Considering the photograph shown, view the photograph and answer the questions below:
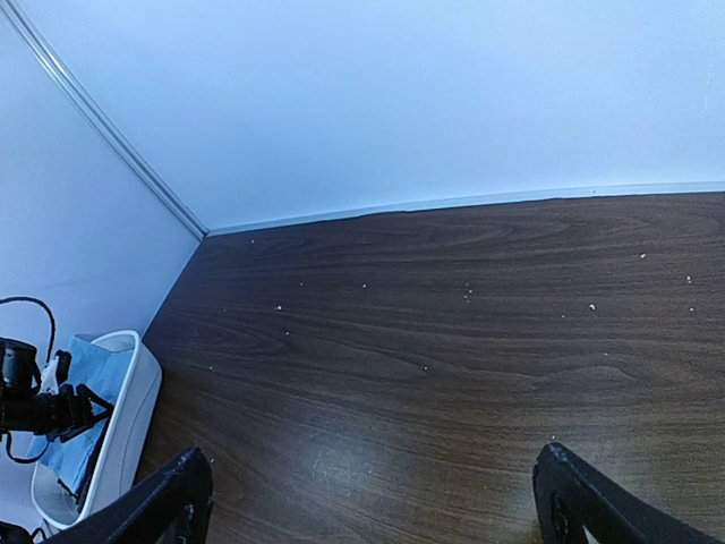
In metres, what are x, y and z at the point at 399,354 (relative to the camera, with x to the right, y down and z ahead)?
(0.034, 0.091, 0.410)

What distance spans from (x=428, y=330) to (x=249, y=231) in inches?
18.65

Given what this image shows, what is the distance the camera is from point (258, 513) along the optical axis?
13.74 inches

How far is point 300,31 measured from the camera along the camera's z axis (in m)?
0.411

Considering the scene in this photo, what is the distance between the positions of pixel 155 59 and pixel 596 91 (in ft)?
2.105

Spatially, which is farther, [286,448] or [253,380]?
[253,380]

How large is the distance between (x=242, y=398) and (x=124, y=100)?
1.981 feet

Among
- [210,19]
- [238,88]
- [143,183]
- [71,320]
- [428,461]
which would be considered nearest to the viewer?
[428,461]

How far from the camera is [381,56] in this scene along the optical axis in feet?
1.352

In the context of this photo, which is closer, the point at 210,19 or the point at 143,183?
the point at 210,19

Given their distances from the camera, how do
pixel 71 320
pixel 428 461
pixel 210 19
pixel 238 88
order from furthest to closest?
pixel 71 320 → pixel 238 88 → pixel 210 19 → pixel 428 461

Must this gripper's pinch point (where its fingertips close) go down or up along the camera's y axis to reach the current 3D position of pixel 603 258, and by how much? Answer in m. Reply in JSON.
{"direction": "up", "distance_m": 0.066}

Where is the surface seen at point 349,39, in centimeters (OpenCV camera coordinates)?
(-2.2, -27.6, 40.4)

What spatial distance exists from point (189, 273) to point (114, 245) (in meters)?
0.184

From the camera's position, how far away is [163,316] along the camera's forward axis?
0.702 meters

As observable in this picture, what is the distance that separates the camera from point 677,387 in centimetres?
24.6

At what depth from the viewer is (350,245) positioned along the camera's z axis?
22.31 inches

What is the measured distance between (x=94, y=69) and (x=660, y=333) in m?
0.960

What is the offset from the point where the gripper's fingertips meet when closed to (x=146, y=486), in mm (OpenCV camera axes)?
(-51, -6, -26)

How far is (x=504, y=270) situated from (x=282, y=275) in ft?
1.126

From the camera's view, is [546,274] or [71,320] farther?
[71,320]

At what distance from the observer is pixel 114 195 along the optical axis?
0.701 meters

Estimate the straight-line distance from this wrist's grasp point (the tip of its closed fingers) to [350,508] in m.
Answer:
0.284

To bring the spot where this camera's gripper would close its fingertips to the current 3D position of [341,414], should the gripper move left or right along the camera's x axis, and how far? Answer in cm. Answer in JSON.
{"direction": "left", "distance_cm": 3.0}

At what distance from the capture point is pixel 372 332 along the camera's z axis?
446mm

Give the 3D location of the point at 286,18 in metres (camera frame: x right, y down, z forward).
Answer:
(-0.102, -0.312, 0.400)

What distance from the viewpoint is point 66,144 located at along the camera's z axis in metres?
0.594
